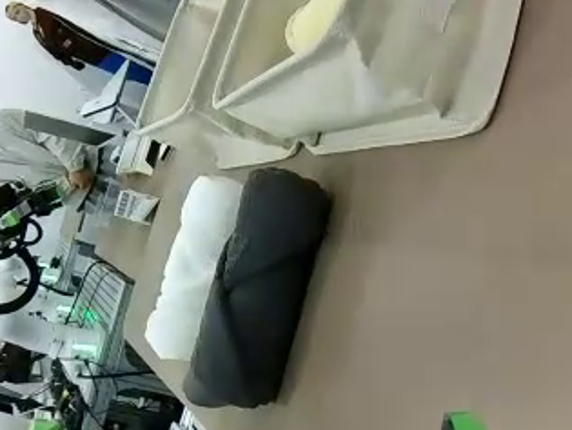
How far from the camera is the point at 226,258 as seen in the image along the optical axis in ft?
1.92

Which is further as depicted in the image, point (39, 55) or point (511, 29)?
point (39, 55)

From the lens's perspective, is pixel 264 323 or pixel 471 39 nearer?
pixel 471 39

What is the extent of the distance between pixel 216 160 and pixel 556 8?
0.60 m

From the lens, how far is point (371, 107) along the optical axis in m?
0.46

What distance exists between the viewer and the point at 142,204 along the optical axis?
2178 millimetres

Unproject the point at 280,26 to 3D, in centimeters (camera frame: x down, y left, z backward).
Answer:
(-19.5, 0.5, -66.4)

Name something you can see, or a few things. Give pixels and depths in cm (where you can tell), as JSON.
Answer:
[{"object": "dark grey towel", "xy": [253, 285], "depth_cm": 55.8}, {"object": "pale yellow towel", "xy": [318, 2]}]

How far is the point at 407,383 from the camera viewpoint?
42.5 centimetres

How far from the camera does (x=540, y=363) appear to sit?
33.0 centimetres

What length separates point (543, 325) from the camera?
33.8cm

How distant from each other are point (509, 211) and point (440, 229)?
0.216 feet

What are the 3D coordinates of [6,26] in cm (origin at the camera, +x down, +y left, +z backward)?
(-169.4, 244.0, -529.5)

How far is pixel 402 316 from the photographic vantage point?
1.492ft

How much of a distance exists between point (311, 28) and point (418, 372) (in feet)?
1.08

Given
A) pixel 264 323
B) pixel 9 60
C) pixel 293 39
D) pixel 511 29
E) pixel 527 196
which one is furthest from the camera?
pixel 9 60

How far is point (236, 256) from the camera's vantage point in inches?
22.47

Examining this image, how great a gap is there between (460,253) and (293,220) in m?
0.18
